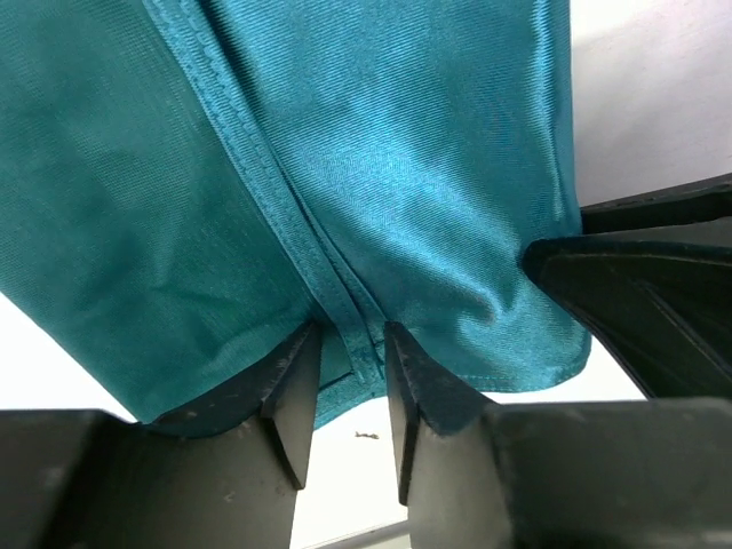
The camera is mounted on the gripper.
1. For this image, is the camera closer to point (373, 332) or not, when compared with point (106, 429)? Yes or no?
no
2. Give me the range from the camera to point (198, 66). (Unit: centimetres)
9.7 cm
3. what is distance between point (106, 429) and point (605, 277)
(Unit: centimetres)
10.9 cm
4. Using depth, how far is point (533, 41) from point (46, 81)? (Unit: centimetres)
10.8 cm
5. Point (533, 41) is how far from the camera? (Unit: centimetres)
10.2 cm
